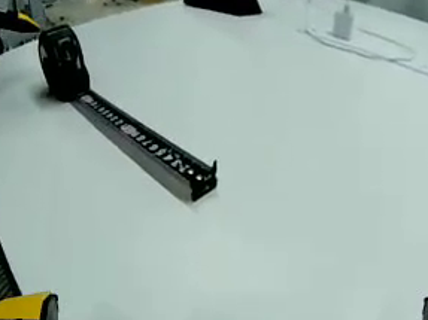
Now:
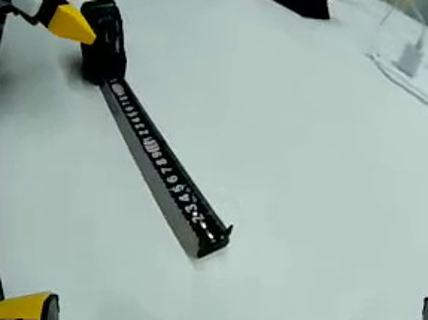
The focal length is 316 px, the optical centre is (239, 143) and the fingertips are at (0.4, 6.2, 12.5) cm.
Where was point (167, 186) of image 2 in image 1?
[151, 153]
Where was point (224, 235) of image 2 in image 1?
[211, 174]
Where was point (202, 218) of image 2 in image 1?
[188, 167]
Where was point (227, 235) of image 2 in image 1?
[214, 173]
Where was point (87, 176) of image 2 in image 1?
[75, 167]
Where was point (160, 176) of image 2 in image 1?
[142, 148]
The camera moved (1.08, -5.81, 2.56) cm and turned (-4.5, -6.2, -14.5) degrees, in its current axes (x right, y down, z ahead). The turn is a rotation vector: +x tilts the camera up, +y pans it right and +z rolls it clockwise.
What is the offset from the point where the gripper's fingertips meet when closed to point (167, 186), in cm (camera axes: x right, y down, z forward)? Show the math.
In image 1: (151, 153)
Lens distortion: small
Corrected for the turn = (151, 153) rotated by (4.5, 6.2, 14.5) degrees = (190, 111)
Parallax in y = 111 − 186 = -75 px
Pixels from centre = 111 − 143 = -32 px
Depth = (focal length × move down − pixels from centre × move ahead) ÷ parallax = (316 × (-5.81) − (-32) × 2.56) ÷ (-75) = (-1835.96 − (-81.92)) ÷ (-75) = -1754.04 ÷ (-75) = 23.4 cm
Right of the camera ≈ -5.5 cm
Down from the camera ≈ 3.3 cm
Offset = (right, down, depth) − fingertips = (-5.5, 3.3, 23.4) − (0.4, 6.2, 12.5) = (-5.9, -2.9, 10.9) cm
Between the fingers? no
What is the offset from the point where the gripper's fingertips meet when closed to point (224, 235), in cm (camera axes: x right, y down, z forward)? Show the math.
In image 1: (211, 174)
Lens distortion: small
Corrected for the turn = (211, 174) rotated by (4.5, 6.2, 14.5) degrees = (241, 146)
Parallax in y = 146 − 235 = -89 px
Pixels from centre = 146 − 143 = 3 px
Depth = (focal length × move down − pixels from centre × move ahead) ÷ parallax = (316 × (-5.81) − 3 × 2.56) ÷ (-89) = (-1835.96 − 7.68) ÷ (-89) = -1843.64 ÷ (-89) = 20.7 cm
Right of the camera ≈ -1.0 cm
Down from the camera ≈ 6.3 cm
Offset = (right, down, depth) − fingertips = (-1.0, 6.3, 20.7) − (0.4, 6.2, 12.5) = (-1.4, 0.1, 8.2) cm
Between the fingers? no
